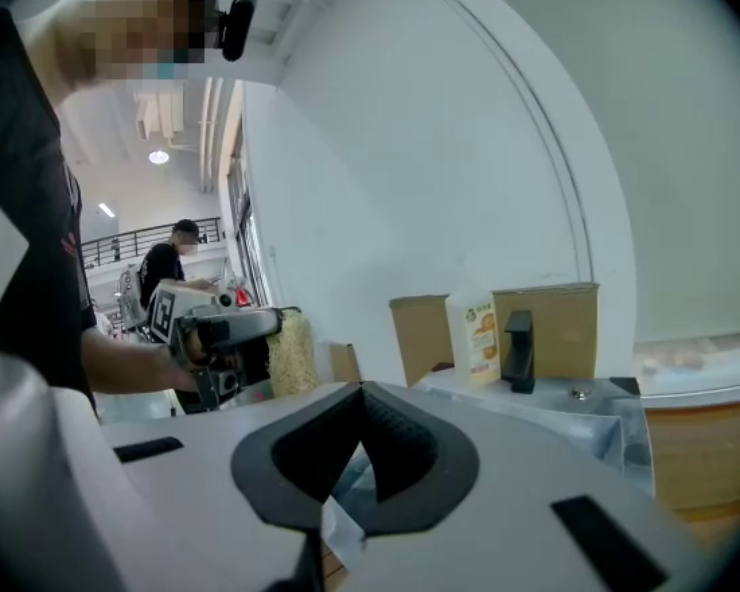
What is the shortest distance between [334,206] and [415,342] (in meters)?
0.695

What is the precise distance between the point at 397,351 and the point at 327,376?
0.634m

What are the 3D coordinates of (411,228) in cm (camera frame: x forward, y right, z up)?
(62.0, 13.2, 21.7)

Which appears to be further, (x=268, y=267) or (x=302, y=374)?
(x=268, y=267)

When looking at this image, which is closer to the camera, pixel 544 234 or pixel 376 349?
pixel 544 234

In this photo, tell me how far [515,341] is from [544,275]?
18.0 cm

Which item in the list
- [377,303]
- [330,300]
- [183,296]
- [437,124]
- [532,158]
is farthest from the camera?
[330,300]

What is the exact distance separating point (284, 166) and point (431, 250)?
1267 millimetres

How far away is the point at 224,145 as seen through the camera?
334.9cm

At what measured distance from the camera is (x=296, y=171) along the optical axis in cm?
109.4

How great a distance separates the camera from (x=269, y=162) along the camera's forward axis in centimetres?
140.2

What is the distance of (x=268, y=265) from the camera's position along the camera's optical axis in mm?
1819

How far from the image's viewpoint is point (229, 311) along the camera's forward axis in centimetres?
23.8

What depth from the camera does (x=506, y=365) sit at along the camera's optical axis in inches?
11.93

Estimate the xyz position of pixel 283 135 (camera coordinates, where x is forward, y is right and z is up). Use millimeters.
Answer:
(1143, -621, 1149)

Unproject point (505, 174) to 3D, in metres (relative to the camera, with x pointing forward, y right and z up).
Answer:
(0.383, 0.322, 0.285)

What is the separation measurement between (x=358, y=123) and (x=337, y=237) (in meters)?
0.506

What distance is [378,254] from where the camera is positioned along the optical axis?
0.757 meters

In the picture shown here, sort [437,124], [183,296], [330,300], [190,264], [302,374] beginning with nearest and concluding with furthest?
[302,374] → [183,296] → [437,124] → [330,300] → [190,264]

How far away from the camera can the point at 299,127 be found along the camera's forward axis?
96.8 cm

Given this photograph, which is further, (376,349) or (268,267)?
(268,267)

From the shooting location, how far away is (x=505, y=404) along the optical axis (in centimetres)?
34.5

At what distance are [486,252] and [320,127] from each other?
986 mm
